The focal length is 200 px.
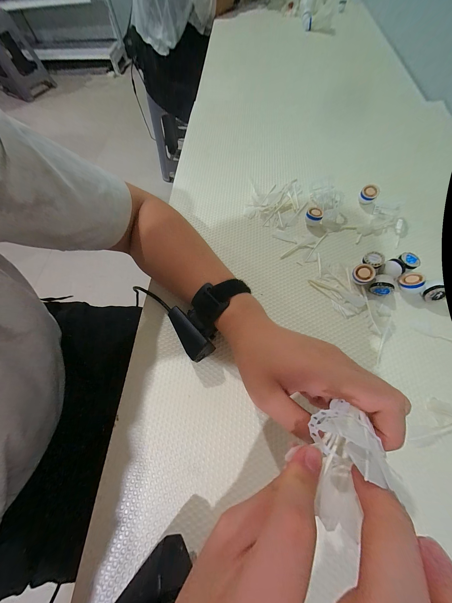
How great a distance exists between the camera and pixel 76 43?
1.446m

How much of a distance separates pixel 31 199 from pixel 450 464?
484 mm

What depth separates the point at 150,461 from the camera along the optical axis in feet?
0.732

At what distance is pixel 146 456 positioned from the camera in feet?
0.736

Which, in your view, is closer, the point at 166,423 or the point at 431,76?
the point at 166,423

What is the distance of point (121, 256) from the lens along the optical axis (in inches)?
38.21

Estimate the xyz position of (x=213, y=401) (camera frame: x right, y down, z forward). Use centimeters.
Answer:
(-1.5, 12.1, 24.5)

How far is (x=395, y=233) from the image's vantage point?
0.334 meters

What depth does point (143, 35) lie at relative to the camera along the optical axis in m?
0.869

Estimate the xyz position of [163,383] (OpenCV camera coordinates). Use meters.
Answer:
(-0.078, 0.103, 0.254)

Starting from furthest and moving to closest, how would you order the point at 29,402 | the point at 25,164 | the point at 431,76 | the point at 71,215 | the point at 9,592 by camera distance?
1. the point at 431,76
2. the point at 9,592
3. the point at 29,402
4. the point at 71,215
5. the point at 25,164

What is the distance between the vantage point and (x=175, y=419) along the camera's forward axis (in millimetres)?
239

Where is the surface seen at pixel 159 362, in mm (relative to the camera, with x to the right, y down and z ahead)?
(-87, 80, 265)

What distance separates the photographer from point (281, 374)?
0.535ft

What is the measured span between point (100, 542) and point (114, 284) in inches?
40.20

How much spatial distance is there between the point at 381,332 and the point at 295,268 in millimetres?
142

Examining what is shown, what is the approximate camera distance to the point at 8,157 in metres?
0.157

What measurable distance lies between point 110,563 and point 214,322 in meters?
0.246

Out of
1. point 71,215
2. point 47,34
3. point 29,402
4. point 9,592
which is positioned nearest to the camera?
point 71,215

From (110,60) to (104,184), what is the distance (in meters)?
2.462

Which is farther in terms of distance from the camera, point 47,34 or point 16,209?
point 47,34

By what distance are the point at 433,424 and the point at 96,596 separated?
0.377m

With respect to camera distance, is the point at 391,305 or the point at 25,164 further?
the point at 391,305
